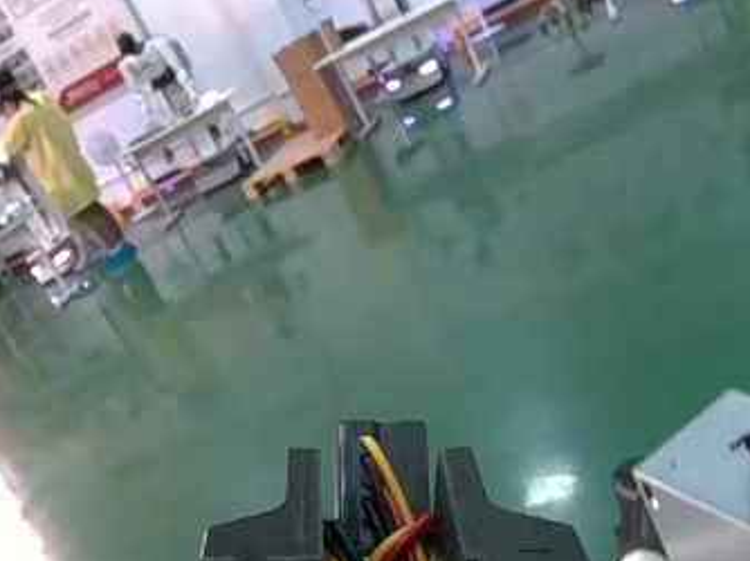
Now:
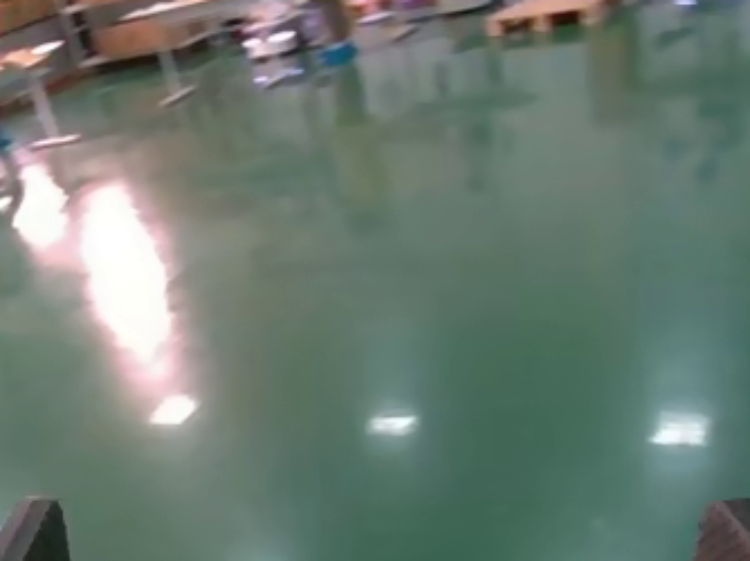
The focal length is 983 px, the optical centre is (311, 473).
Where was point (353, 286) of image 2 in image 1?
[190, 462]
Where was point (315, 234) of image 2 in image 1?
[142, 426]
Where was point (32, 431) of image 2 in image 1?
out of view
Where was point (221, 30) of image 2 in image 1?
[5, 267]
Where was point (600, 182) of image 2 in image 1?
[385, 296]
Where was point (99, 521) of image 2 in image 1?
out of view
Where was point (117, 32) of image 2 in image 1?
out of view
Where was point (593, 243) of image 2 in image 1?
[395, 352]
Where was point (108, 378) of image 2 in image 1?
out of view
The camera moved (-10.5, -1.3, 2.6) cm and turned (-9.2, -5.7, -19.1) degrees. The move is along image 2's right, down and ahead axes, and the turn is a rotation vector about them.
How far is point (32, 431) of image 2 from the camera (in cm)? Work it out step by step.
Match in image 1: out of view, so can't triangulate
Depth by eye ≈ 307.3 cm
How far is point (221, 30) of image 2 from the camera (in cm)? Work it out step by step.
Match in image 1: (5, 267)
Lens distortion: small
Without the rotation = (5, 267) rotated by (9.2, 5.7, 19.1) degrees = (207, 27)
Disparity in x = 207 - 221 = -14 px
Pixels from centre = 207 - 311 = -104 px
Depth = (focal length × move right - pixels from centre × move ahead) / disparity = (983 × (-10.5) - (-104) × 2.6) / (-14) = (-10321.5 - (-270.4)) / (-14) = -10051.1 / (-14) = 717.9 cm
